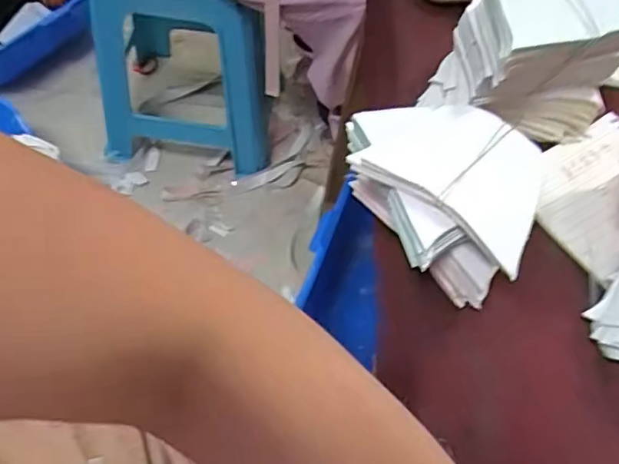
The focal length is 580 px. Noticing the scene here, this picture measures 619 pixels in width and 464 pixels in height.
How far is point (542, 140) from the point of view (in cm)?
50.4

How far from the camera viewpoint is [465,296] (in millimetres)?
409

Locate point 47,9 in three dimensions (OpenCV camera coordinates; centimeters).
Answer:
(-60.4, -51.2, 132.6)

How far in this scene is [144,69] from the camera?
144.3 centimetres

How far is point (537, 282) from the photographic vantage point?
0.433 m

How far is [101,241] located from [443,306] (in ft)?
0.996

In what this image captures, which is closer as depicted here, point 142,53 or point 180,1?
point 180,1

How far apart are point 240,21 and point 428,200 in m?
0.721

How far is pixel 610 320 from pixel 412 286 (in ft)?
0.442

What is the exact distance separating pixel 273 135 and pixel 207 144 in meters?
0.155

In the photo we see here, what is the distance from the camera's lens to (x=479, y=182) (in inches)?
15.28

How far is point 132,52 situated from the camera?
1382mm

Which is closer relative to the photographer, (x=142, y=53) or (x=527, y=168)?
(x=527, y=168)

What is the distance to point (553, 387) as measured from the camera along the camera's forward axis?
1.277 ft

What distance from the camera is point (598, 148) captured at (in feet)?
1.670

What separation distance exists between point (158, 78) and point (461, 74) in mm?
1107

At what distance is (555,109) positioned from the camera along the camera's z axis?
19.61 inches

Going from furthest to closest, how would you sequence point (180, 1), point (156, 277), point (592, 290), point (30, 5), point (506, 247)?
point (30, 5) → point (180, 1) → point (592, 290) → point (506, 247) → point (156, 277)

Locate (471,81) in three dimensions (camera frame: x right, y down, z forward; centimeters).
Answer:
(13.2, -12.2, 46.9)

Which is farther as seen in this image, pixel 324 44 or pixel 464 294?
pixel 324 44

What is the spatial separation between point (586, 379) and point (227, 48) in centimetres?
88.3

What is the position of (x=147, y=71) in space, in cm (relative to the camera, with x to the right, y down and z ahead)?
(-40.8, -40.6, 145.1)

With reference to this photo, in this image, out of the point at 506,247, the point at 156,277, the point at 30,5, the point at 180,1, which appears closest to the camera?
the point at 156,277
